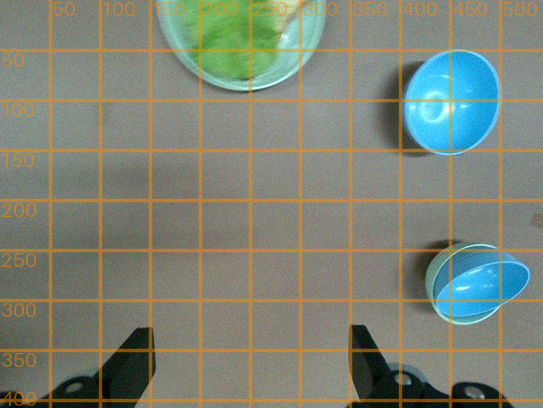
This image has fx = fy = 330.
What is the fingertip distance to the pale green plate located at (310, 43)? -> roughly 38.6 centimetres
